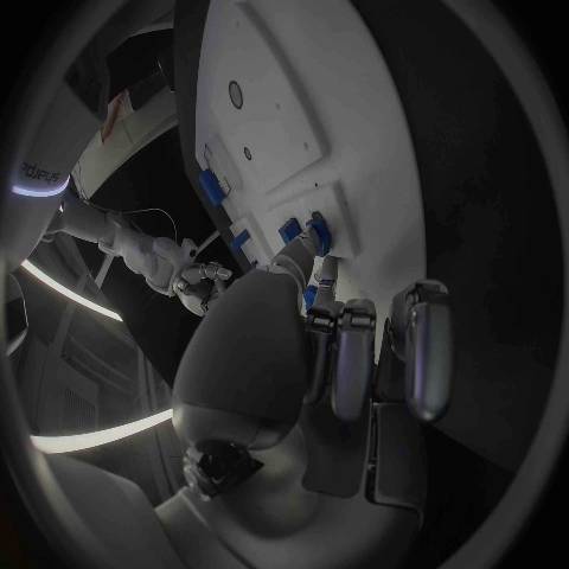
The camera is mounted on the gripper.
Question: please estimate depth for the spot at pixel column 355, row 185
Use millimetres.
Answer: It's roughly 92 mm from the lens.

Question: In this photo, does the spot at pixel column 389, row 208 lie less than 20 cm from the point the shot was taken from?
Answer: Yes.

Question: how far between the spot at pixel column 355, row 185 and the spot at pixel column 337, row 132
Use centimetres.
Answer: Approximately 3.0 cm.

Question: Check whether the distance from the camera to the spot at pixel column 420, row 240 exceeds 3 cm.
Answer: Yes.

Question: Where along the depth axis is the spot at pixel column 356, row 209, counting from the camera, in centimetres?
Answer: The camera is 10.2 cm from the spot at pixel column 356, row 209.

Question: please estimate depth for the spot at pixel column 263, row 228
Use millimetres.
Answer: 246 mm or so.

